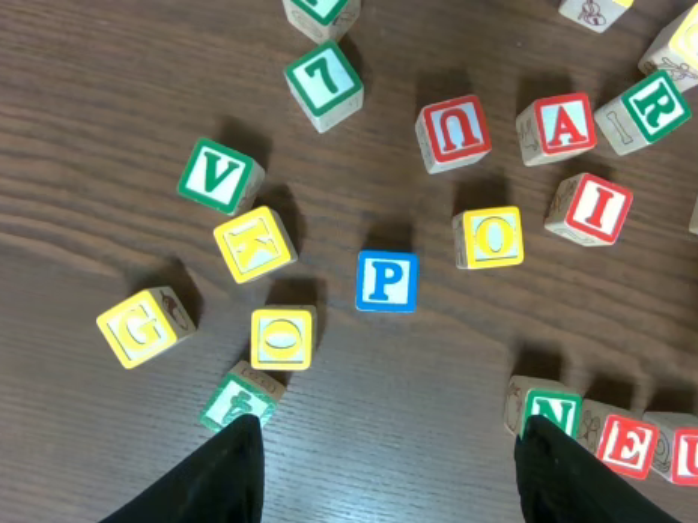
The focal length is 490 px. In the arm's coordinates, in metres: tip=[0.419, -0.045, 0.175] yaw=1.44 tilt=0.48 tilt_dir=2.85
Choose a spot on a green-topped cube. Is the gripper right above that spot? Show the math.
Green-topped cube: pixel (325, 83)
Spot straight below the gripper: (357, 334)
Error right in the image ≈ -0.019 m
Error up in the image ≈ 0.129 m
Image right, in the arm's axes = (cos(yaw), sin(yaw)) = (cos(1.44), sin(1.44)) = (0.130, 0.991)
Image up, in the arm's axes = (-sin(yaw), cos(yaw)) = (-0.991, 0.130)
Move = error right × image right + error up × image up = -0.019 × (0.130, 0.991) + 0.129 × (-0.991, 0.130) = (-0.130, -0.002) m
Goal = tip + move = (0.419, -0.045) + (-0.130, -0.002) = (0.289, -0.047) m
Distance to move = √((-0.130)² + (-0.002)²) = 0.130 m
Lined up (within 0.02 m)? 0.130 ≥ 0.02, so no
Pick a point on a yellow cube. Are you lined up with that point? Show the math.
Yellow cube: pixel (145, 323)
Spot straight below the gripper: (357, 334)
Error right in the image ≈ -0.105 m
Error up in the image ≈ 0.008 m
Image right, in the arm's axes = (cos(yaw), sin(yaw)) = (cos(1.44), sin(1.44)) = (0.130, 0.991)
Image up, in the arm's axes = (-sin(yaw), cos(yaw)) = (-0.991, 0.130)
Move = error right × image right + error up × image up = -0.105 × (0.130, 0.991) + 0.008 × (-0.991, 0.130) = (-0.022, -0.103) m
Goal = tip + move = (0.419, -0.045) + (-0.022, -0.103) = (0.397, -0.148) m
Distance to move = √((-0.022)² + (-0.103)²) = 0.105 m
Lined up (within 0.02 m)? 0.105 ≥ 0.02, so no
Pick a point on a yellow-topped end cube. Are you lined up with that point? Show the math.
Yellow-topped end cube: pixel (282, 332)
Spot straight below the gripper: (357, 334)
Error right in the image ≈ -0.039 m
Error up in the image ≈ 0.004 m
Image right, in the arm's axes = (cos(yaw), sin(yaw)) = (cos(1.44), sin(1.44)) = (0.130, 0.991)
Image up, in the arm's axes = (-sin(yaw), cos(yaw)) = (-0.991, 0.130)
Move = error right × image right + error up × image up = -0.039 × (0.130, 0.991) + 0.004 × (-0.991, 0.130) = (-0.009, -0.038) m
Goal = tip + move = (0.419, -0.045) + (-0.009, -0.038) = (0.410, -0.083) m
Distance to move = √((-0.009)² + (-0.038)²) = 0.039 m
Lined up (within 0.02 m)? 0.039 ≥ 0.02, so no
